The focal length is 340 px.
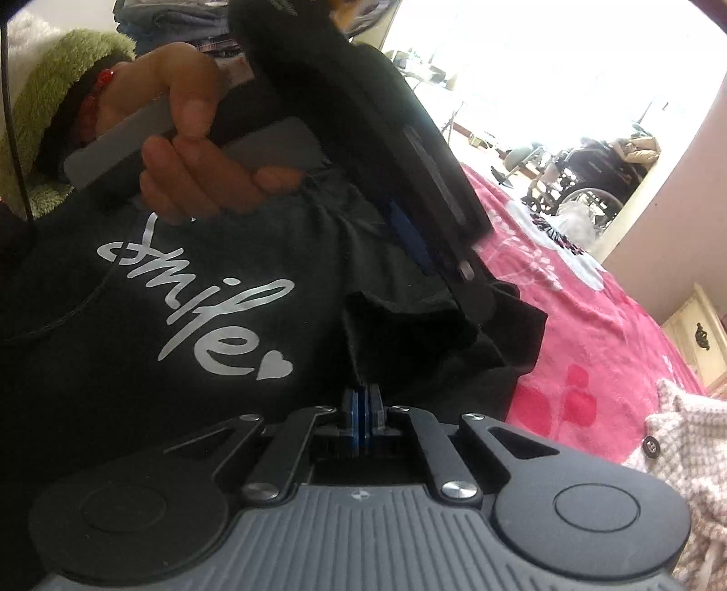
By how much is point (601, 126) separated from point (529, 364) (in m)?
2.522

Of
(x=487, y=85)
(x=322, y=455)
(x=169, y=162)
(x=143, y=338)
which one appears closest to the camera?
(x=322, y=455)

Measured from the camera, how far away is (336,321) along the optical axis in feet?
0.657

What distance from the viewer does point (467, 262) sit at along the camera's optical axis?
13.3 cm

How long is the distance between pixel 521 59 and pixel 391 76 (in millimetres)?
2754

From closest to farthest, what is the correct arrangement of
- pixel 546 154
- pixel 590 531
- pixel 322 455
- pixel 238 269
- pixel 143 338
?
pixel 590 531, pixel 322 455, pixel 143 338, pixel 238 269, pixel 546 154

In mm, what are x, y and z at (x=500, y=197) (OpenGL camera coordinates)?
(195, 168, -444)

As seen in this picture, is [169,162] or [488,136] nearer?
[169,162]

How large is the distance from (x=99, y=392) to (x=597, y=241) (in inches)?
68.21

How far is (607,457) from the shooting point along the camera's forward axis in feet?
0.707

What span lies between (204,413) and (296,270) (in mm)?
112

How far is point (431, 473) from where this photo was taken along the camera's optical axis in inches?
2.50

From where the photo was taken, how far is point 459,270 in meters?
0.135

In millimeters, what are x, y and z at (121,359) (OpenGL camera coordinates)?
(-121, -23, -135)

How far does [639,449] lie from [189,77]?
0.419 meters

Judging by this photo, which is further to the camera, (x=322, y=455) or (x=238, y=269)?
(x=238, y=269)

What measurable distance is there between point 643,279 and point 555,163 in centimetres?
83.9

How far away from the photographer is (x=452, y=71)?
58.75 inches

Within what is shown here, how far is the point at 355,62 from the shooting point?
0.295ft

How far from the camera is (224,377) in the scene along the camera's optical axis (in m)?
0.153

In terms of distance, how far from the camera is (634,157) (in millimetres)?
1085

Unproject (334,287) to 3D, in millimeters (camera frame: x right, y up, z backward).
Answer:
(-20, 17, -218)

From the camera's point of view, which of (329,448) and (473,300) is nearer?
(329,448)
